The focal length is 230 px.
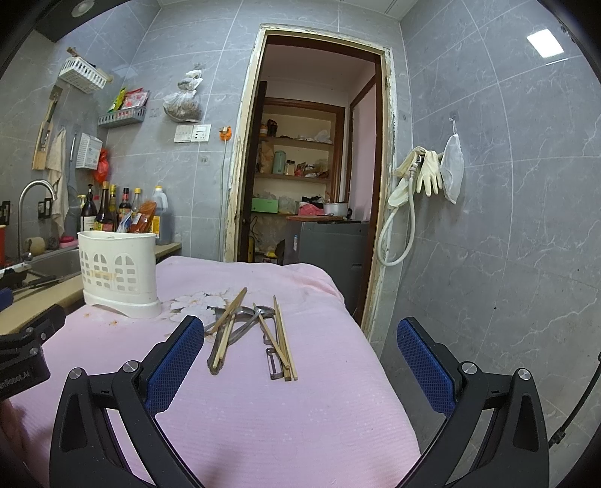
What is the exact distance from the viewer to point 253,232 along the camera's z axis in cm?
231.4

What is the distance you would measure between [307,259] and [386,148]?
792 mm

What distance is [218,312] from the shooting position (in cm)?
36.4

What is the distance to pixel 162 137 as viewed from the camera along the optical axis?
2.775ft

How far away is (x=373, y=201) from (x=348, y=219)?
1.139ft

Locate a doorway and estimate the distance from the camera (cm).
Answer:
(312, 169), 225.5 cm

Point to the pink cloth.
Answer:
(263,413)

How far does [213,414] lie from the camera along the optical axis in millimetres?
156

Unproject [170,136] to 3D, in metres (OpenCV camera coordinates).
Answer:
(-0.588, -0.526, 0.852)

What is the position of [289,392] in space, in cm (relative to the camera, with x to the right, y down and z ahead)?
(-0.8, 14.2, 20.0)

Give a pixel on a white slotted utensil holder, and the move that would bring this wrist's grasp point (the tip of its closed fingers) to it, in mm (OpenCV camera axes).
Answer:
(118,276), offset (-278, 4, 147)

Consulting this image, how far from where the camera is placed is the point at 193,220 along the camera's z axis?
0.939m

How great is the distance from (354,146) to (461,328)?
5.952 feet

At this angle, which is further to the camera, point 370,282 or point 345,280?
point 345,280

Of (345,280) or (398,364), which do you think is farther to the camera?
(345,280)

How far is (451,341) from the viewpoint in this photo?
25.72 inches

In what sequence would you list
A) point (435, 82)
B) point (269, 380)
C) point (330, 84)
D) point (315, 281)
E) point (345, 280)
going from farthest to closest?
point (330, 84)
point (345, 280)
point (435, 82)
point (315, 281)
point (269, 380)

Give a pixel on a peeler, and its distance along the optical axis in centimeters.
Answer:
[276,362], 24.8 centimeters

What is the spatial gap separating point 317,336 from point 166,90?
1.244 m

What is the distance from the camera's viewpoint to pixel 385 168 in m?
1.034

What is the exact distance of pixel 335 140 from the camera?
84.44 inches
